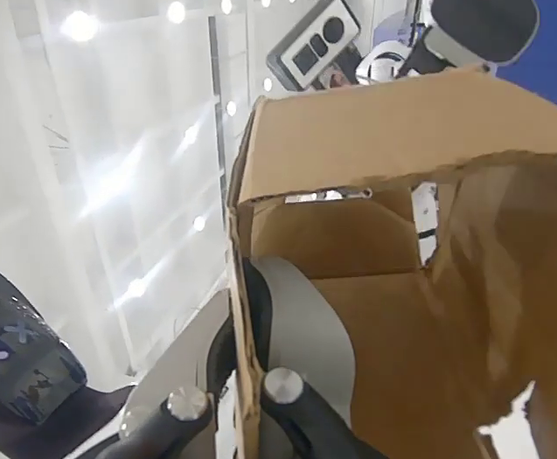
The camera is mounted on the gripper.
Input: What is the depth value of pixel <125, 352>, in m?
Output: 4.611 metres.
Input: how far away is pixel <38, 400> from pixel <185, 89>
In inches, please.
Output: 218.3 inches.
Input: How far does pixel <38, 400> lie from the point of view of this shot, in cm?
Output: 44.0 centimetres.
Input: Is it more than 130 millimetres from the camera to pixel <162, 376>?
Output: No.
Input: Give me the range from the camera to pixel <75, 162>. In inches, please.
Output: 164.7 inches.
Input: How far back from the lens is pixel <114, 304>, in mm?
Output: 4519 millimetres.
